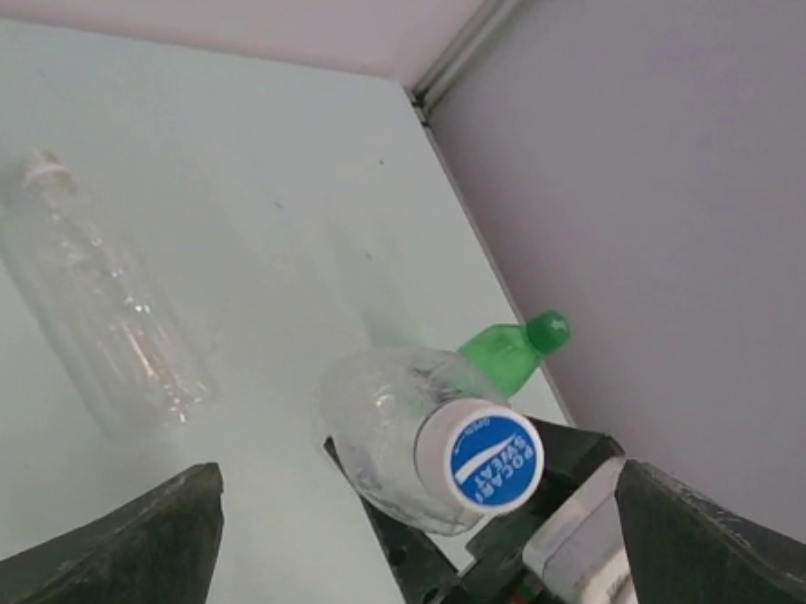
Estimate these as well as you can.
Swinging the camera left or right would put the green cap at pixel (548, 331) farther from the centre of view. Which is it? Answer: Left.
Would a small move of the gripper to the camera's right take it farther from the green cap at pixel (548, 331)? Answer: No.
